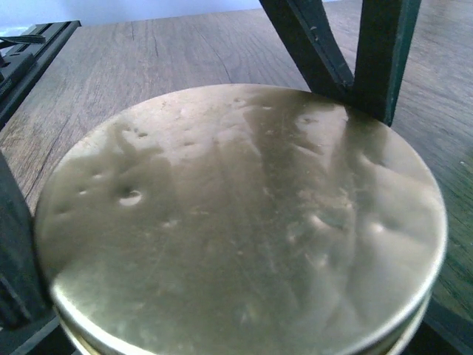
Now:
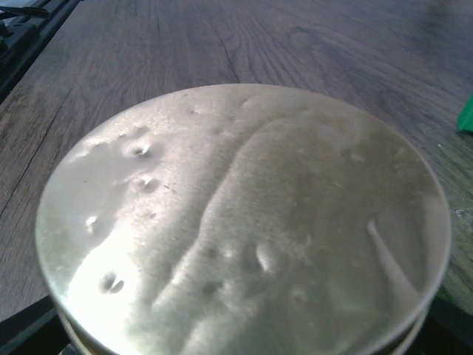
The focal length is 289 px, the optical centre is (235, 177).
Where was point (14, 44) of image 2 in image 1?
[10, 74]
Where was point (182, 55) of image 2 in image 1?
[181, 76]
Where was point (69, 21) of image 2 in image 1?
[67, 47]
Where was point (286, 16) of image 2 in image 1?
hidden
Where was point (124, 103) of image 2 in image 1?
hidden
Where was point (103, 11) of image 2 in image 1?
[100, 36]
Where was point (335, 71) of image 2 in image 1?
hidden
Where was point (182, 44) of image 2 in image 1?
[181, 65]
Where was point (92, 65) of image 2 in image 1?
[89, 92]
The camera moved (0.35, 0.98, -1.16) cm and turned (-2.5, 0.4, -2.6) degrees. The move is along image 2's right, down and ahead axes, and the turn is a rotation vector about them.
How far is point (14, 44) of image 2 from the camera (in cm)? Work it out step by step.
Same point in image 1: (10, 74)
Lens distortion: small
Without the rotation = (10, 74) rotated by (2.5, -0.4, 2.6) degrees = (8, 48)
Shift in x = 8 - 14 = -6 px, too small to triangulate
Depth ≈ 28.5 cm
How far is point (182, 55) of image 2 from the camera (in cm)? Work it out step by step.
Same point in image 1: (181, 76)
Lens distortion: small
Without the rotation = (181, 76) rotated by (2.5, -0.4, 2.6) degrees = (183, 59)
Shift in y = 59 - 55 = 4 px, too small to triangulate
Depth ≈ 28.3 cm
